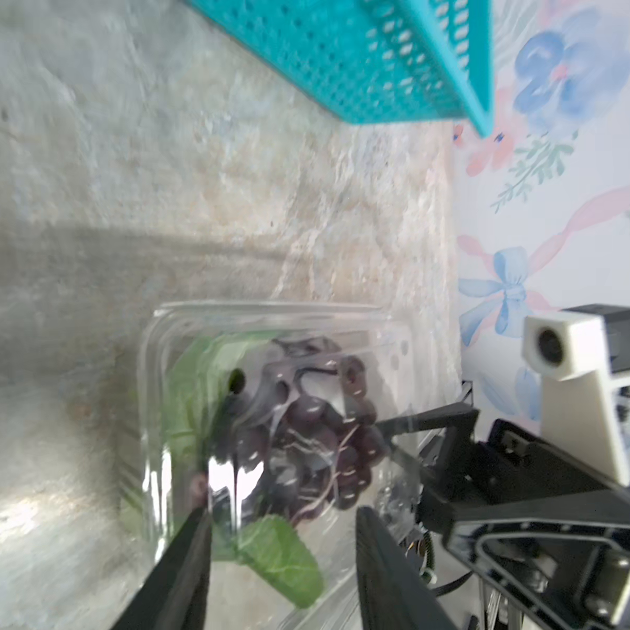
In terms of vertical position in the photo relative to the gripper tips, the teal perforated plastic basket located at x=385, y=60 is further up.
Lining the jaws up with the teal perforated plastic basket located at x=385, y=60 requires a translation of 0.056 metres to the right and 0.121 metres up.
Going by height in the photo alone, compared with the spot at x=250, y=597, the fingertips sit higher.
